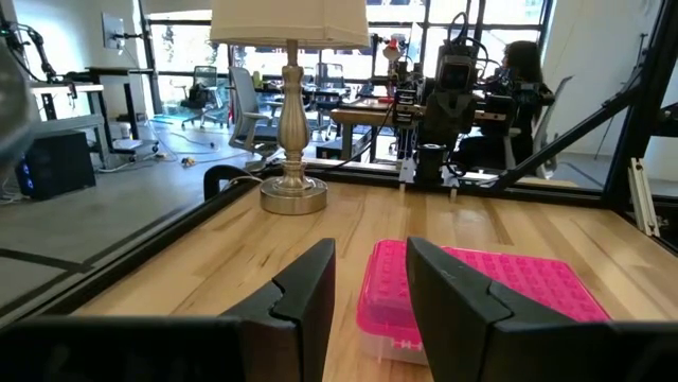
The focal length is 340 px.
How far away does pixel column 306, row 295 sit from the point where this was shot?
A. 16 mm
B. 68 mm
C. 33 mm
B. 68 mm
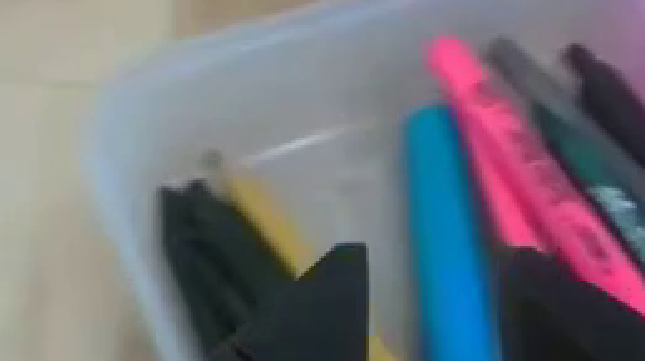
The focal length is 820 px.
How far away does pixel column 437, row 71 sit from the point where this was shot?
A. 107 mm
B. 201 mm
B. 201 mm
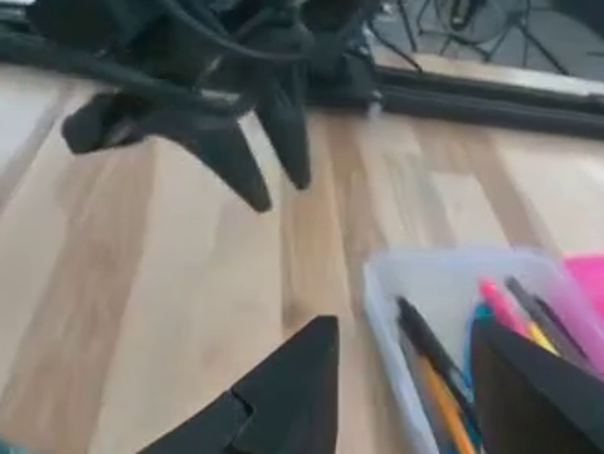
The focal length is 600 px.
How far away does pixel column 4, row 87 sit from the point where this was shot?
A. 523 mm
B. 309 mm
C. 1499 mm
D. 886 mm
A. 523 mm
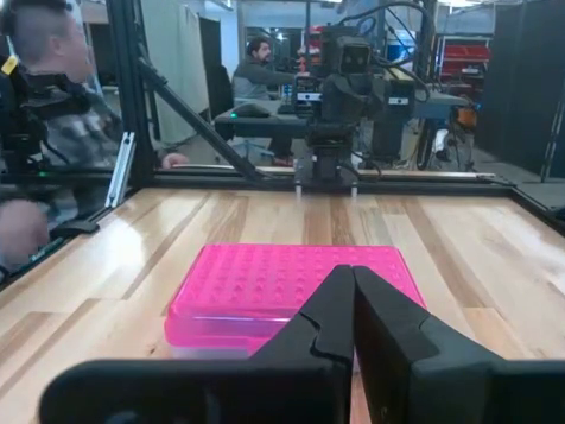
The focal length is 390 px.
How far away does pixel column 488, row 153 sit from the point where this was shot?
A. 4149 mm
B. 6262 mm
A. 4149 mm
